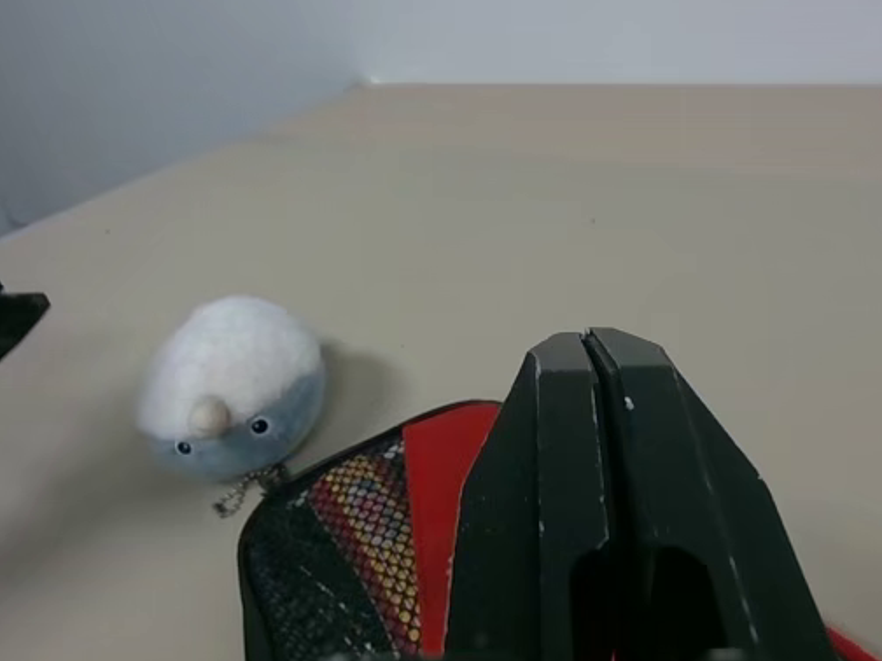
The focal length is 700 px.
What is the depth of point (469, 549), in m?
0.06
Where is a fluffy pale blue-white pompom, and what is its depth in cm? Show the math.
Pixel: (233, 394)
Edge pixels: (173, 467), (293, 317)
Size in the image = √((293 − 173)² + (467 − 317)²) = 192 px
Real size ≈ 7.4 cm
Depth = focal length × real size ÷ size in the image = 700 × 7.4 ÷ 192 = 27.0 cm
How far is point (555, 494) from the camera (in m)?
0.06
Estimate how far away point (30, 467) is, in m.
0.31
